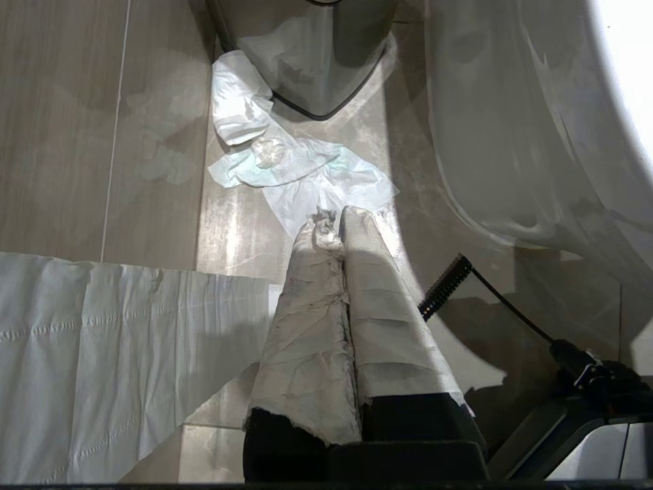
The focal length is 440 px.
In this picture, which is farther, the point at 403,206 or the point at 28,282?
the point at 403,206

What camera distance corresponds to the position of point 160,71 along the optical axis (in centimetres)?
46.1

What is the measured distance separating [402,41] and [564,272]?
1.361 feet

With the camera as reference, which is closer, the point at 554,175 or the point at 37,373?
the point at 37,373

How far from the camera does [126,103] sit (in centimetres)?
38.4

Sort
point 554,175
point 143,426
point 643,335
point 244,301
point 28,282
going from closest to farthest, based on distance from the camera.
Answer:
point 28,282 < point 143,426 < point 554,175 < point 244,301 < point 643,335

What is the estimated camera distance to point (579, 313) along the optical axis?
646 mm

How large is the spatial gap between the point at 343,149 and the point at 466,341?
32.2cm

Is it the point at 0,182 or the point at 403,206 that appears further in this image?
the point at 403,206

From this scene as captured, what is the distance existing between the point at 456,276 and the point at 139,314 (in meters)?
0.509

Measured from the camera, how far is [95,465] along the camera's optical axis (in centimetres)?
17.0

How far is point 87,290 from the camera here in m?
0.159

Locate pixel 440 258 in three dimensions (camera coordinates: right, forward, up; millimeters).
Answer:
(161, 644, -20)

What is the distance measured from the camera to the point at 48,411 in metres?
0.138

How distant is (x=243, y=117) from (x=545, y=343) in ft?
1.732

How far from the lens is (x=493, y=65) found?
1.555 feet

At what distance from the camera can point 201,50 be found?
1.973 ft

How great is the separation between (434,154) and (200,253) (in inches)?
14.58

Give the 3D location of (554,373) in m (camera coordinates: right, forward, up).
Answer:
(0.314, 0.633, -0.179)

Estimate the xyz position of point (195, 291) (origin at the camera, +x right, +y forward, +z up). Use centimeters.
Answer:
(-9.4, 30.9, -3.3)

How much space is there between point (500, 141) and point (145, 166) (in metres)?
0.371

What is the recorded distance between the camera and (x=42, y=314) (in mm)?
133

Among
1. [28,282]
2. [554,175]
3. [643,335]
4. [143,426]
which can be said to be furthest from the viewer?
[643,335]
